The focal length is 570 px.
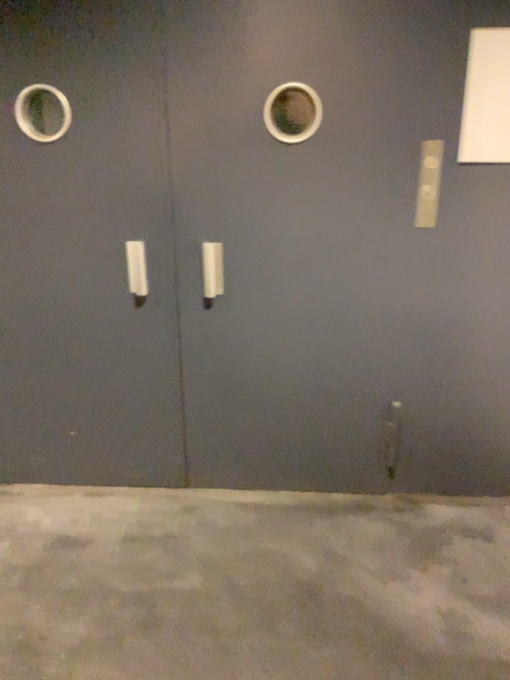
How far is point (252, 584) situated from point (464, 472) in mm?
1076

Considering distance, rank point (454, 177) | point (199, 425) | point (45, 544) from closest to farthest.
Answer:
point (454, 177)
point (45, 544)
point (199, 425)

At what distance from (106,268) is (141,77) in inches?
27.8

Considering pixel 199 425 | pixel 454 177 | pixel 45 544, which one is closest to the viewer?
pixel 454 177

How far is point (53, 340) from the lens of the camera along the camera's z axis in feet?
7.68

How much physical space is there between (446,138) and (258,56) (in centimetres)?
72

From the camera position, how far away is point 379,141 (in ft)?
6.61

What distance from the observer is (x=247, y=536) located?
2.22 meters

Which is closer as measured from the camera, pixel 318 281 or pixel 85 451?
pixel 318 281

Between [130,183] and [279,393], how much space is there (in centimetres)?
102

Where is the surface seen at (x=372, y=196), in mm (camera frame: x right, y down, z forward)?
(431, -497, 2084)

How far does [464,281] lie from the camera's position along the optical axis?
2178mm

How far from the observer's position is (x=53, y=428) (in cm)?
249

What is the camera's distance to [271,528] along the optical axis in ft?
7.44

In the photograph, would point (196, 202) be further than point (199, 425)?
No

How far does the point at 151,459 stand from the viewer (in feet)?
8.27

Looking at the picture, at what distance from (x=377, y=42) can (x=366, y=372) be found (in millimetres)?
1206

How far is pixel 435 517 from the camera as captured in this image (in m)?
2.34

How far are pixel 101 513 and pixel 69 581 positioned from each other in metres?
0.38

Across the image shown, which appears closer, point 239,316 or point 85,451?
point 239,316

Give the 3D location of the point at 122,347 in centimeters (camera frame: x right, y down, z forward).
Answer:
(-54, 6, 234)

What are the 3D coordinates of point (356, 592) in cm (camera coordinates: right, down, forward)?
(35, 89, 196)

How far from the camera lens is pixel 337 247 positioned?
2.15 meters
